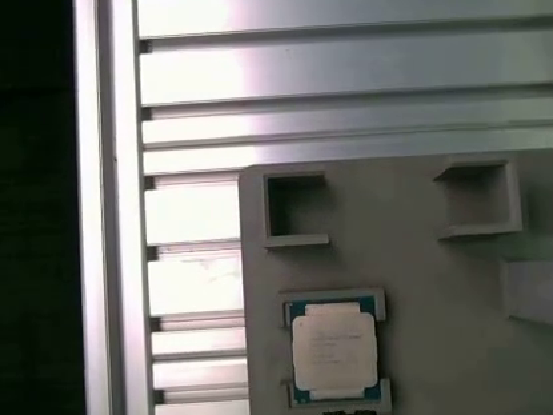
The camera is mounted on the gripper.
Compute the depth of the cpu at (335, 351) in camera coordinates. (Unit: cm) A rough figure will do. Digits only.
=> 27
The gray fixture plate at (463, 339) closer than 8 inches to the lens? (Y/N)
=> N
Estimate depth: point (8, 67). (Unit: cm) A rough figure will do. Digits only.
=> 121
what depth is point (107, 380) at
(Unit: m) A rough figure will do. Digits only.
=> 0.30
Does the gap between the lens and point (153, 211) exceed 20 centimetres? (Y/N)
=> Y
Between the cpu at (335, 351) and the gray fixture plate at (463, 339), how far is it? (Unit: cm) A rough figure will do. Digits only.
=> 7
